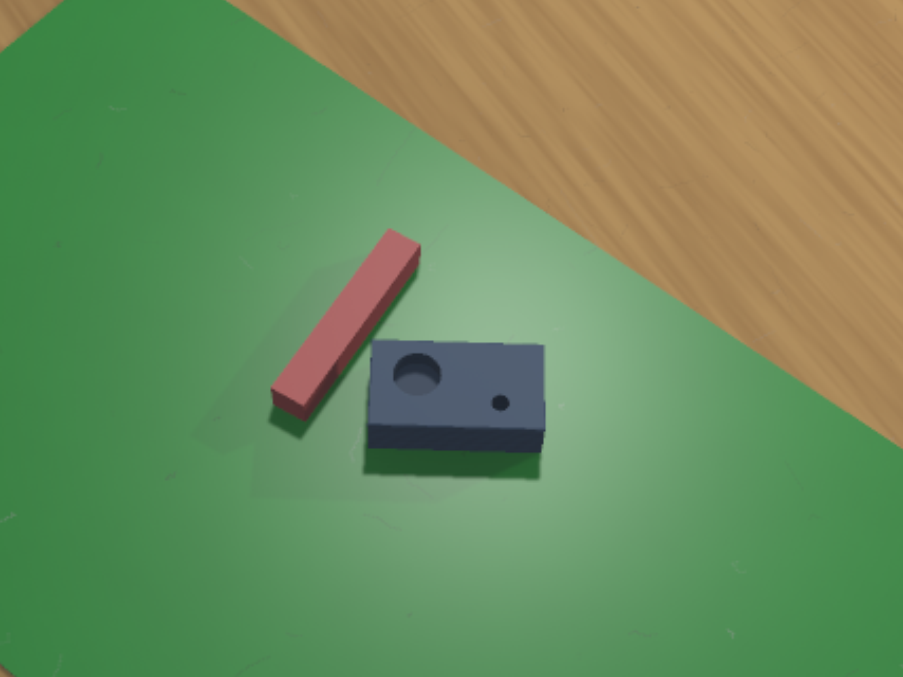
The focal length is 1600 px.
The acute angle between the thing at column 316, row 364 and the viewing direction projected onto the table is 28°.
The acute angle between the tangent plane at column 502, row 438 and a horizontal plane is 89°.
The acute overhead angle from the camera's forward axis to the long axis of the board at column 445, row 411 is 88°.
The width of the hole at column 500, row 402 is 0.7cm.
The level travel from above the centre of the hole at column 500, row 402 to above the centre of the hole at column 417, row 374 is 3.3cm.
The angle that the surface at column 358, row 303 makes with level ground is 1°.
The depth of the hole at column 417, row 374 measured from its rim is 0.8cm.
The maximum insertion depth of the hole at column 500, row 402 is 1.1cm.
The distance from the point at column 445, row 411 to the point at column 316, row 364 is 5.4cm.
